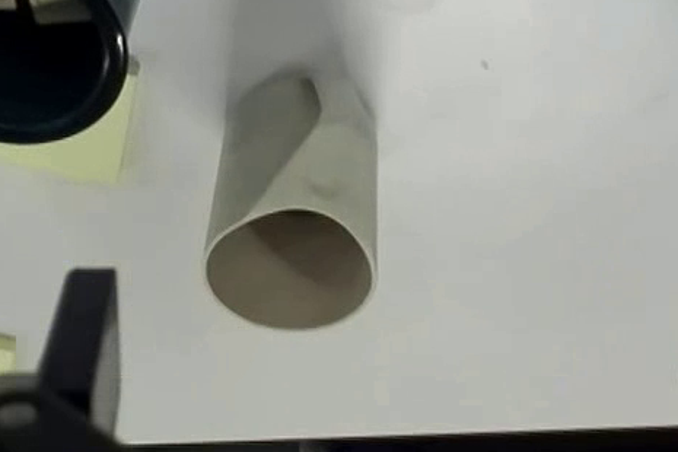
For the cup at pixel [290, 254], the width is 72 millimetres.
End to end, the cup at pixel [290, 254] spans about 125 millimetres.
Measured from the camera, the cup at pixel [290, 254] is 529 millimetres away.
